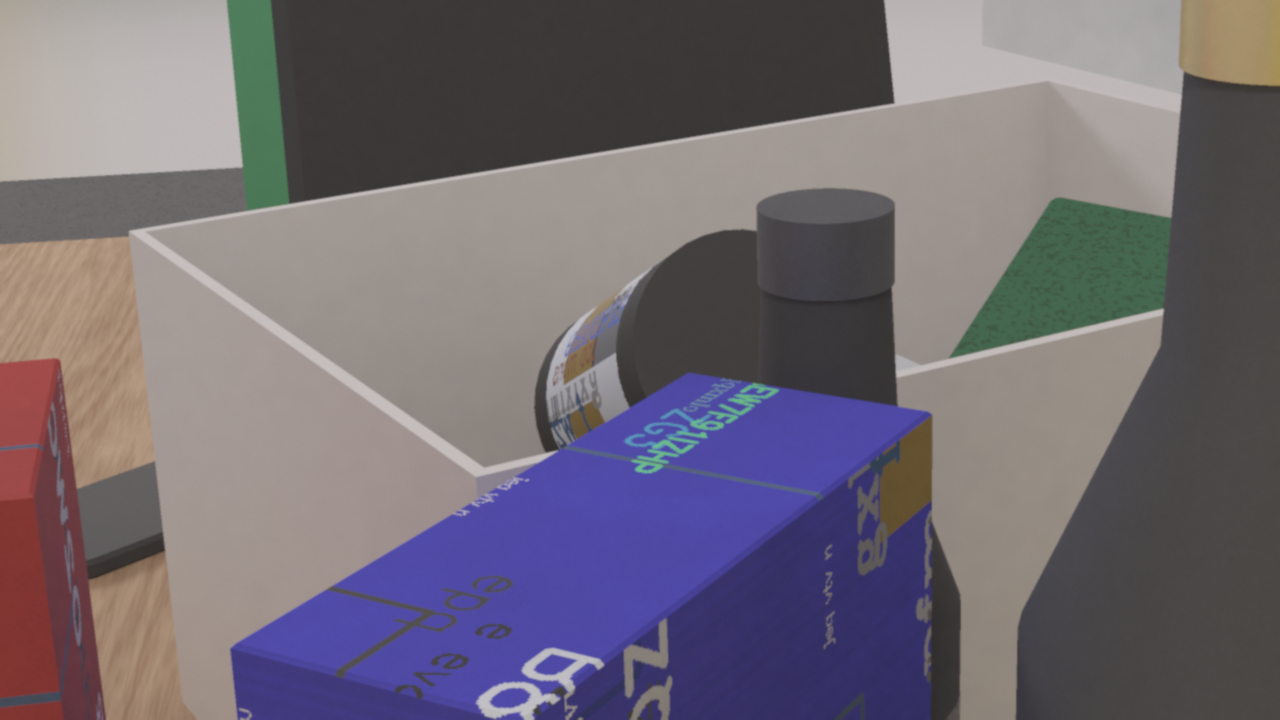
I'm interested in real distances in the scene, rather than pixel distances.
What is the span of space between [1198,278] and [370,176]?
3.077 feet

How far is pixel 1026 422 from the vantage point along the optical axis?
0.58 metres

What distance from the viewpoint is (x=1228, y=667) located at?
1.121 feet

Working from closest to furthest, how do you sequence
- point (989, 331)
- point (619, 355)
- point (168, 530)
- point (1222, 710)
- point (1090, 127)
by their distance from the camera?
point (1222, 710), point (619, 355), point (989, 331), point (168, 530), point (1090, 127)

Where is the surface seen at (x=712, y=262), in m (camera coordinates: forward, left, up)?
(0.610, -0.020, 0.027)

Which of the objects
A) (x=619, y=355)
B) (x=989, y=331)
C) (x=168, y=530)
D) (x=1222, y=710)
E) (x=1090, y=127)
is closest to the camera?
(x=1222, y=710)

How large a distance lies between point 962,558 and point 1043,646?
216 millimetres

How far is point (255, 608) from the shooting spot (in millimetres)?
672

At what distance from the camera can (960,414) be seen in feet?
1.86

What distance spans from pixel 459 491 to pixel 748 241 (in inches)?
5.55

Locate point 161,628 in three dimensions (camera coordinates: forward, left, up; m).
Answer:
(0.828, 0.179, -0.101)

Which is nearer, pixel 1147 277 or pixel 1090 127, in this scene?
pixel 1147 277

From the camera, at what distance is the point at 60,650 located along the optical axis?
15.64 inches

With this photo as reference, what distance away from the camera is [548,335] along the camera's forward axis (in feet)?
2.63

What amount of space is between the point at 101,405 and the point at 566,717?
77.7cm

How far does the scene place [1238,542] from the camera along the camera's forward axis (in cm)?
34.3

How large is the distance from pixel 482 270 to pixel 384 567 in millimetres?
410

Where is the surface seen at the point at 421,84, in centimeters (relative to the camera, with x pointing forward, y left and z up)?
(125.5, 12.4, 15.6)

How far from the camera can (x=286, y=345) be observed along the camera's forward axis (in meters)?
0.60

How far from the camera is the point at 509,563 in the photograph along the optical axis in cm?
37.6

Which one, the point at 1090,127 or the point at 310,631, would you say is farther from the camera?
the point at 1090,127

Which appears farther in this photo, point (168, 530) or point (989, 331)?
point (168, 530)

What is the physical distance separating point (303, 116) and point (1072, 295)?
2.140ft
